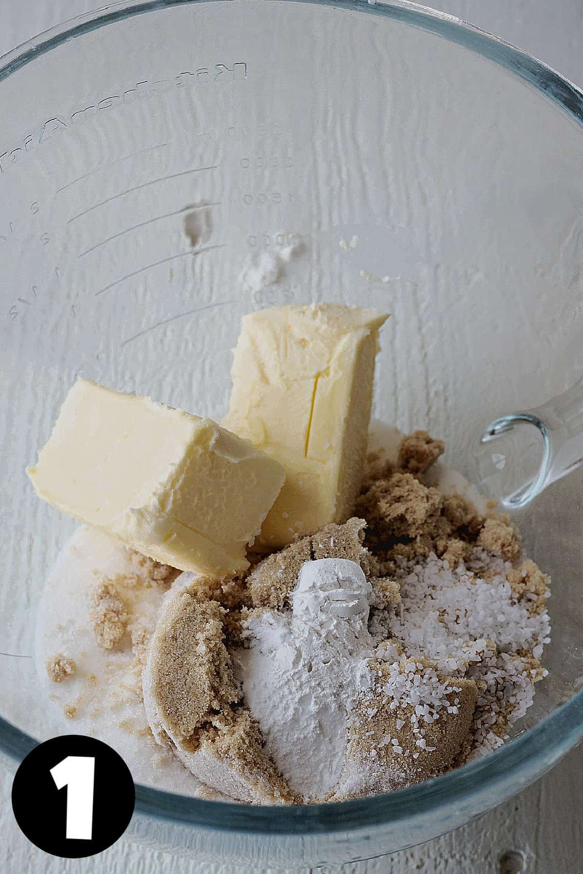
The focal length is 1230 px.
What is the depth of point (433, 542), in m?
0.473
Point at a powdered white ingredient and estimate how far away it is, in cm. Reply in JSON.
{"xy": [310, 672], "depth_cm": 40.3}
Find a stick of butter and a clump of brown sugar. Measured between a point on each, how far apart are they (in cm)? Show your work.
Stick of butter: pixel (157, 479), depth ≈ 42.0 cm
Clump of brown sugar: pixel (205, 702), depth ≈ 40.0 cm
Gap across the image ≈ 7.4 cm
Depth gap = 42.0 - 40.0 = 2.0 cm
Total distance = √(gap across the image² + depth gap²) = √(7.4² + 2.0²) = 7.7 cm
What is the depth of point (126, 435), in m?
0.436
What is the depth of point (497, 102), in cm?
47.9
